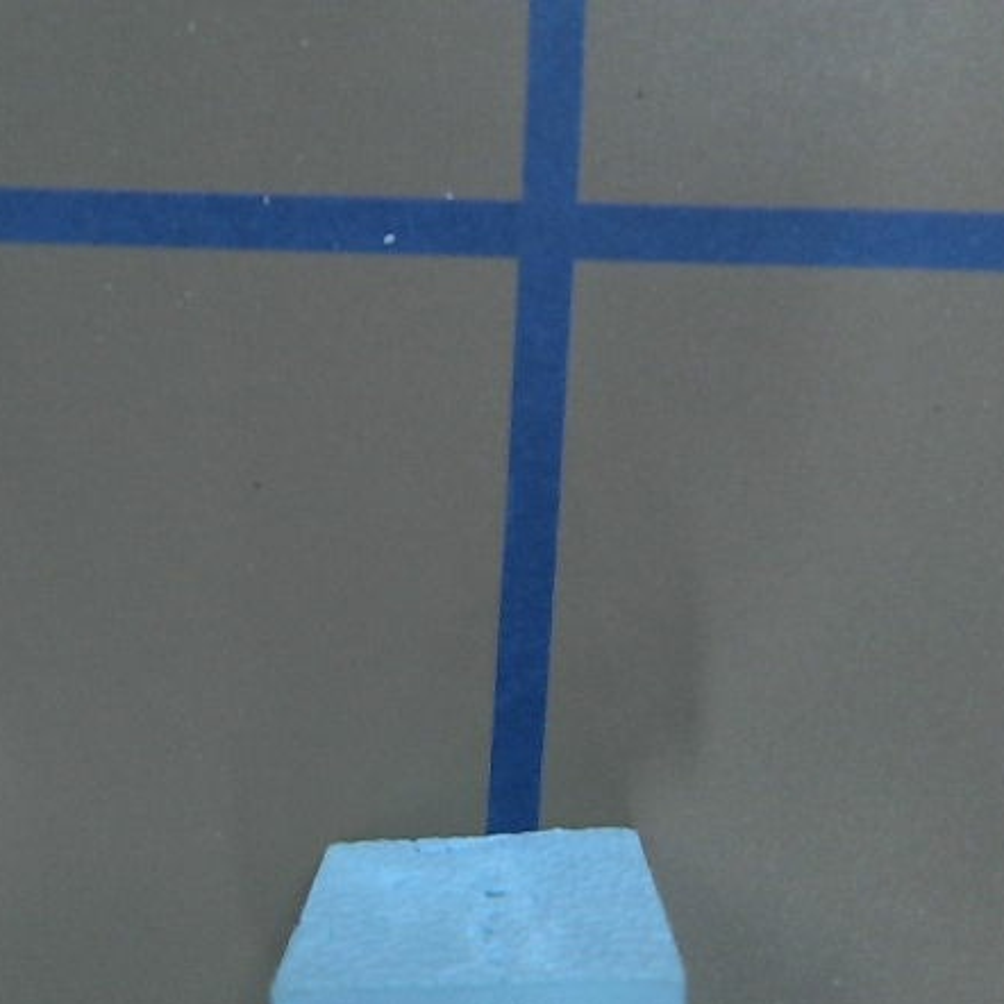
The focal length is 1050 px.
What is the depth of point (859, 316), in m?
0.188
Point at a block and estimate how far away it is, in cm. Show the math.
Location: (462, 964)
Edges: (285, 959), (680, 959)
Apparent size = 680 - 285 = 395 px
Physical size ~ 5.6 cm
Depth = focal length * physical size / apparent size = 1050 * 5.6 / 395 = 14.9 cm
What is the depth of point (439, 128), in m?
0.191
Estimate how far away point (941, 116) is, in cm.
18.4
